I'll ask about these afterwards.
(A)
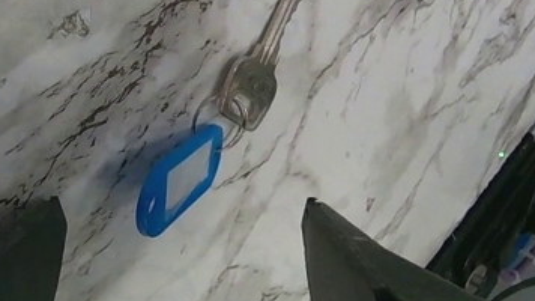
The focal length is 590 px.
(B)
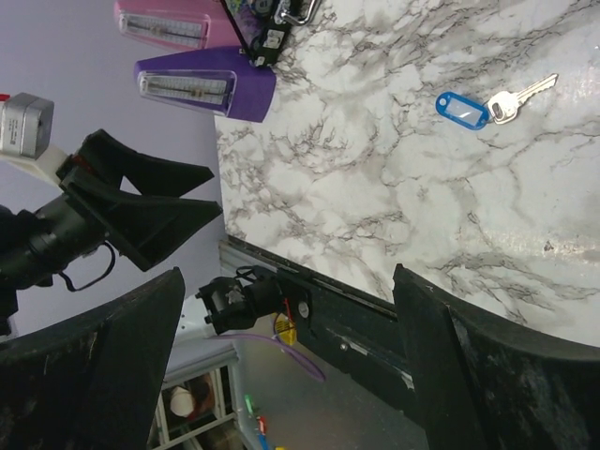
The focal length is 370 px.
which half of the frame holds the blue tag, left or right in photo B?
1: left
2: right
2
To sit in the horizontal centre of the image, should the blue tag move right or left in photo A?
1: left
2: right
2
